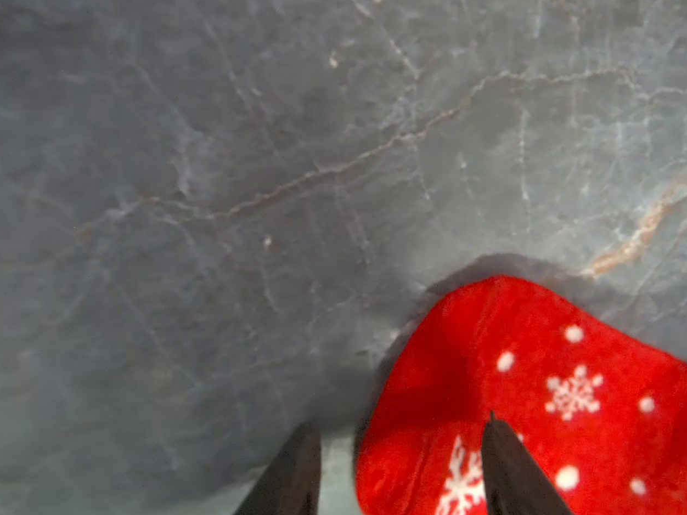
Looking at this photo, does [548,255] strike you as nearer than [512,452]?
No

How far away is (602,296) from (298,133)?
0.10m

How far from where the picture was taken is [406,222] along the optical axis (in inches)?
3.53

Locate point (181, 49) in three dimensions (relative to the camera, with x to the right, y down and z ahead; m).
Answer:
(-0.030, -0.038, 0.074)

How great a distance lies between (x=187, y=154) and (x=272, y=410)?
0.06 meters

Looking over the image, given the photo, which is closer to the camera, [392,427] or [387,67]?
[387,67]

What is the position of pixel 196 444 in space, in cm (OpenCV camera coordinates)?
(-3.4, 4.2, 9.7)

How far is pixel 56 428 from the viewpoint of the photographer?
0.296 feet

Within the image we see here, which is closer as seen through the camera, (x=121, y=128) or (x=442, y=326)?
(x=121, y=128)

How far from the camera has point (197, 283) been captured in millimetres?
86

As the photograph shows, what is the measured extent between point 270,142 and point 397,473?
0.08 meters

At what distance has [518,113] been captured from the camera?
87 mm

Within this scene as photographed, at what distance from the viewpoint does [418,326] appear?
98 mm

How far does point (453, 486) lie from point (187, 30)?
11.5cm

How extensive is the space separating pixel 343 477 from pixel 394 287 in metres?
0.05

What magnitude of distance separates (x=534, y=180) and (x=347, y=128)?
5.2cm

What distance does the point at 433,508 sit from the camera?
97 mm

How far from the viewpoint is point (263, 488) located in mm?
76

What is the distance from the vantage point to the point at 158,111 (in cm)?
7.6

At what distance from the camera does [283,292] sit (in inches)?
3.54

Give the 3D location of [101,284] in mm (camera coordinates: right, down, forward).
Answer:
(-48, 5, 84)
